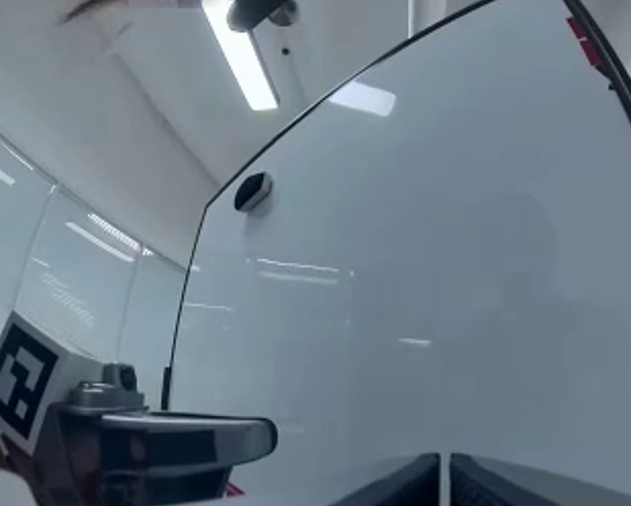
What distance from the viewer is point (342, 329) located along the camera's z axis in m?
0.38

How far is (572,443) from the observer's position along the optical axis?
0.13 m

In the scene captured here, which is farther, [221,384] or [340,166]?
[221,384]

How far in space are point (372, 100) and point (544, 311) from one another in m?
0.47

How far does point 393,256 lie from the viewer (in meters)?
0.35

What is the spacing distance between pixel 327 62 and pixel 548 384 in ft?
8.76

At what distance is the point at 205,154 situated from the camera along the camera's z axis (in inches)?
143.76

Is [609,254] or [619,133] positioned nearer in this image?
[609,254]

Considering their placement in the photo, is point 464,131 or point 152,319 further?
point 152,319

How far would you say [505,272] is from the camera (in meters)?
0.23

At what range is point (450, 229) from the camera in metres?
0.29

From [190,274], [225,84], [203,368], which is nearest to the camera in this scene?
[203,368]

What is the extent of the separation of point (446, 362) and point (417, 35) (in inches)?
23.34

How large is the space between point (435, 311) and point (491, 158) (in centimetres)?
17.5

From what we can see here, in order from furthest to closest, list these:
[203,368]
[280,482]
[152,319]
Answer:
[152,319] > [203,368] > [280,482]

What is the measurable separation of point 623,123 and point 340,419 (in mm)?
430

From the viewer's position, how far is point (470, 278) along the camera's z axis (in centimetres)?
25.5

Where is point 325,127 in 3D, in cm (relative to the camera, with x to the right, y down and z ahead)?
(1.1, -25.4, 63.6)

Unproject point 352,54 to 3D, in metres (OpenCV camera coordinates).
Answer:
(0.177, -1.487, 2.198)

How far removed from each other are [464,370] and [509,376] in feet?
0.14

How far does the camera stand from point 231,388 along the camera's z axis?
1.901 feet

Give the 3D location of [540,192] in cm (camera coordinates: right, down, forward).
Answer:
(19.4, -6.3, 22.7)

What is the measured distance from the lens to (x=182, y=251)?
3699mm
